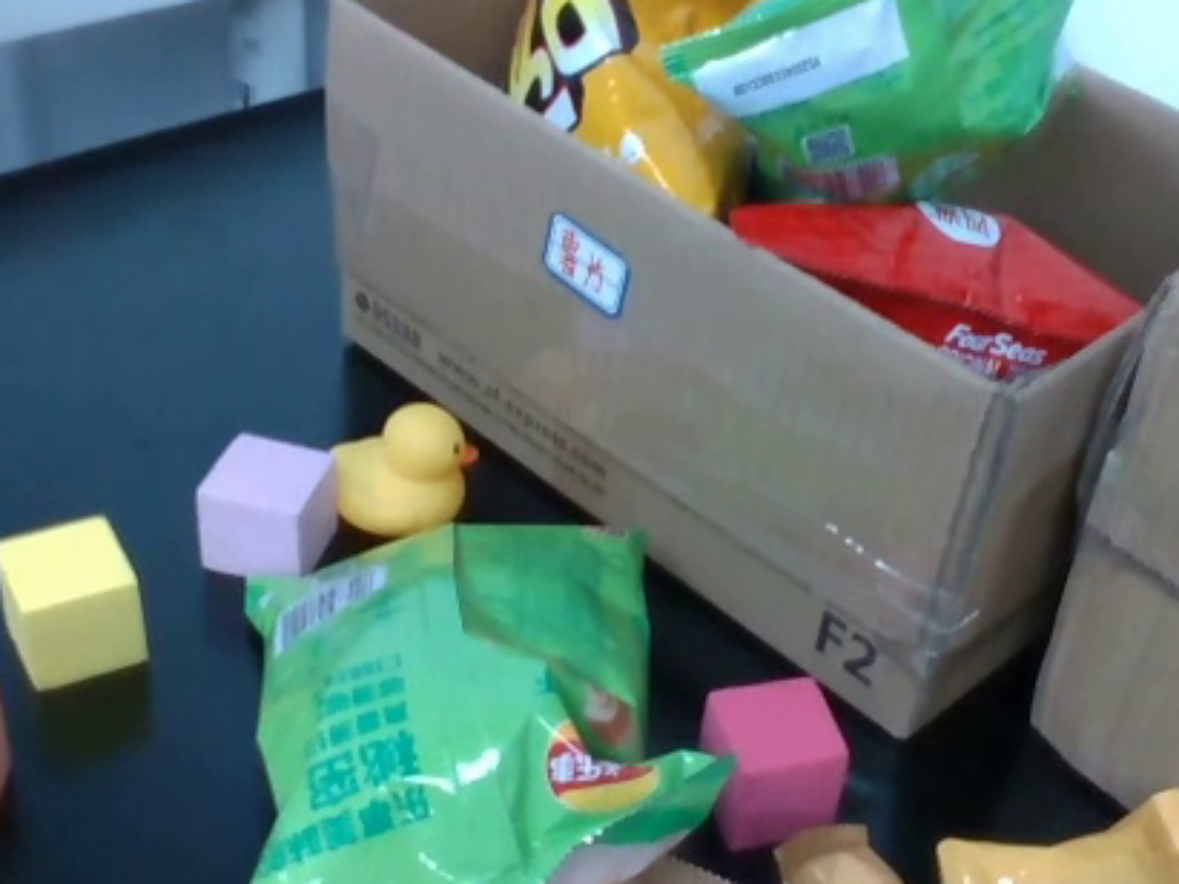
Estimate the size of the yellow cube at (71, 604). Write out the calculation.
True size ≈ 5.1 cm
Opposite edges: (51, 525), (91, 678)
Size in the image = √((91 − 51)² + (678 − 525)²) = 158 px
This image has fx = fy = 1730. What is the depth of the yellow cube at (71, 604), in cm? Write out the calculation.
Distance = focal length × true size / size in the image = 1730 × 5.1 / 158 = 55.8 cm
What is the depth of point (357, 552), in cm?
62.6
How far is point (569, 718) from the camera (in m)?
0.468
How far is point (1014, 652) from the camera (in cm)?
62.6
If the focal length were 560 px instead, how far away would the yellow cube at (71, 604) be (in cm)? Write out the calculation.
Distance = focal length × true size / size in the image = 560 × 5.1 / 158 = 18.1 cm
